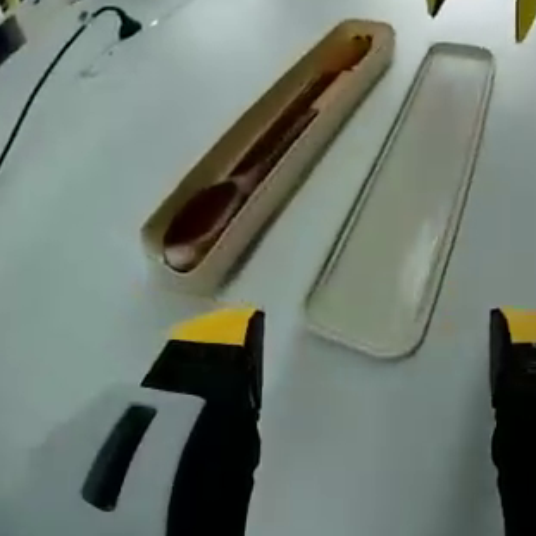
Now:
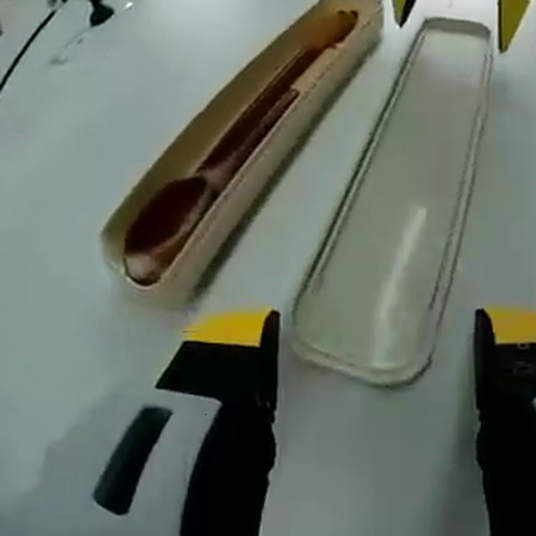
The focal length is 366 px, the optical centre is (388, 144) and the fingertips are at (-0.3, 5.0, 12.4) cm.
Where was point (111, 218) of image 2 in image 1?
[151, 215]
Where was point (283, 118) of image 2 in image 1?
[304, 133]
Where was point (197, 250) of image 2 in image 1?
[228, 244]
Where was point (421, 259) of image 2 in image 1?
[420, 254]
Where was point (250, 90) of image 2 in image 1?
[275, 108]
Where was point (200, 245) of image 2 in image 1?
[231, 240]
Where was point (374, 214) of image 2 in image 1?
[382, 215]
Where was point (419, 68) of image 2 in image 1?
[426, 87]
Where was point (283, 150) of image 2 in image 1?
[305, 160]
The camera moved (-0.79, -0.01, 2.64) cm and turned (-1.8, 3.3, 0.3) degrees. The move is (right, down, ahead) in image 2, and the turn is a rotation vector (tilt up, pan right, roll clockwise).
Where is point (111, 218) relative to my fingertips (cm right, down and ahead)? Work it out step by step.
Same point in image 1: (151, 215)
Lens distortion: too large to triangulate
Depth by eye ≈ 13.1 cm
Right of the camera ≈ -12.8 cm
Down from the camera ≈ 3.4 cm
Offset = (right, down, depth) − fingertips = (-12.8, 3.4, 13.1) − (-0.3, 5.0, 12.4) = (-12.5, -1.6, 0.7) cm
Would closing now pinch that exact spot? no
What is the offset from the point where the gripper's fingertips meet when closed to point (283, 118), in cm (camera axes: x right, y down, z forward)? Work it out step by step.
Same point in image 1: (304, 133)
Lens distortion: small
Corrected for the turn = (304, 133) rotated by (1.8, -3.3, -0.3) degrees = (281, 122)
Disparity in y = 122 − 118 = 4 px, too small to triangulate
Depth by eye ≈ 17.6 cm
Right of the camera ≈ -5.2 cm
Down from the camera ≈ -1.3 cm
Offset = (right, down, depth) − fingertips = (-5.2, -1.3, 17.6) − (-0.3, 5.0, 12.4) = (-4.9, -6.3, 5.2) cm
Would closing now pinch that exact spot? no
